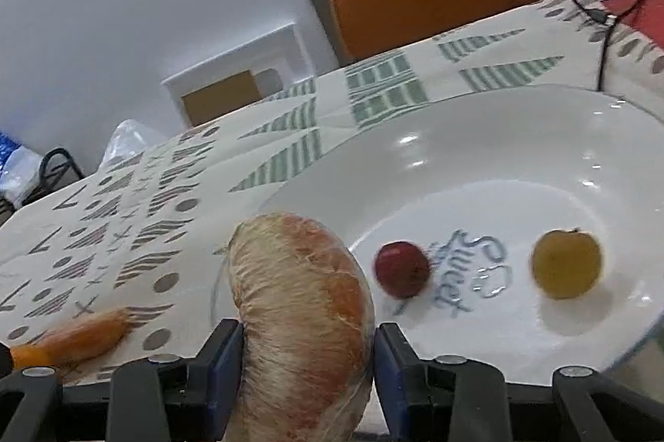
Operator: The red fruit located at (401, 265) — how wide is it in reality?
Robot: 1.0 in
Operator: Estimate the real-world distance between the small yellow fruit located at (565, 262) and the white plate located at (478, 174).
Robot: 3.7 in
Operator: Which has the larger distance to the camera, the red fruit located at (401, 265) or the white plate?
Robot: The white plate
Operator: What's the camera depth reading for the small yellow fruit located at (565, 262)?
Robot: 7.6 in
